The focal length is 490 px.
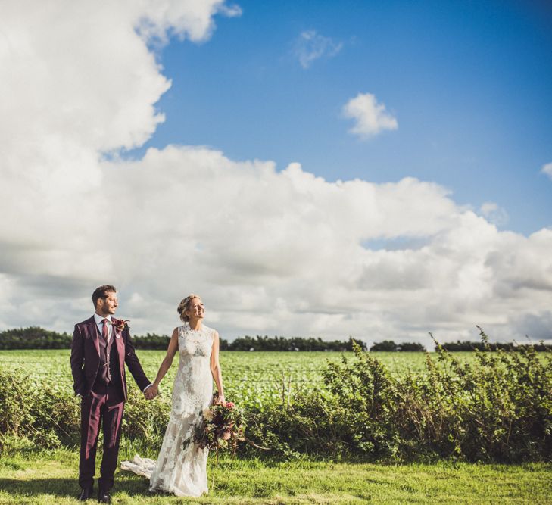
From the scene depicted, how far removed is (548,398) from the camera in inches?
396

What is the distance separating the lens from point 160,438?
981cm

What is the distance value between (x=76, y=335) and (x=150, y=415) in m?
3.96

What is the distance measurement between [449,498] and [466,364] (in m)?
3.61

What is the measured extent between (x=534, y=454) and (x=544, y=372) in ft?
6.00

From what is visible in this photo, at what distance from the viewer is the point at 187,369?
23.3 feet

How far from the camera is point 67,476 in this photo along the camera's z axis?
7965 mm

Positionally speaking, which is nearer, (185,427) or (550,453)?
(185,427)

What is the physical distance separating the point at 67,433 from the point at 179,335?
4843 mm

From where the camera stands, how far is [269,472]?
8.34 meters

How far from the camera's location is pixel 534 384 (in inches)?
405

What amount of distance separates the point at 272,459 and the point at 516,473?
14.4 ft

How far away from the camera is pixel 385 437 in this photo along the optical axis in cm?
952

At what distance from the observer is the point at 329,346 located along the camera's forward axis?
78562 mm

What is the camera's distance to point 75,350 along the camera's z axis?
6605 millimetres

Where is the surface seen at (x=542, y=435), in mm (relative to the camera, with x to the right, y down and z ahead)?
(5437, 3738, 9938)

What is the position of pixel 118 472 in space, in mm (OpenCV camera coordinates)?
(-2587, 3619, 8000)

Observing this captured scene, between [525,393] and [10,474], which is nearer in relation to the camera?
[10,474]

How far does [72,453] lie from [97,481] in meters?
2.03

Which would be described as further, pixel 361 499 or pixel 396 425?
pixel 396 425

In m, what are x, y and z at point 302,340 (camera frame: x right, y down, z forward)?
(4.30, 14.24, 79.00)
